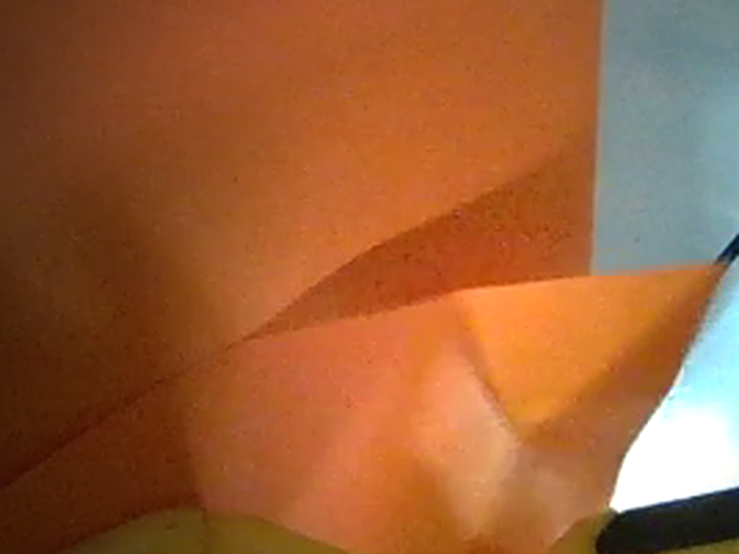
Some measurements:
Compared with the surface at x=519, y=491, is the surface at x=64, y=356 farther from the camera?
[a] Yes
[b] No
b

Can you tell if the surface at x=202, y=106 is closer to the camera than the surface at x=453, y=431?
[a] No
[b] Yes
b

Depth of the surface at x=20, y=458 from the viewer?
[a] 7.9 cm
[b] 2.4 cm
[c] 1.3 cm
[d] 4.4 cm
a

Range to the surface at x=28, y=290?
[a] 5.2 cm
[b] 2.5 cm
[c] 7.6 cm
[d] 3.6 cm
c

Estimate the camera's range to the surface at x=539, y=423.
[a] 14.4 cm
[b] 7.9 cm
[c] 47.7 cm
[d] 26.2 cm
a

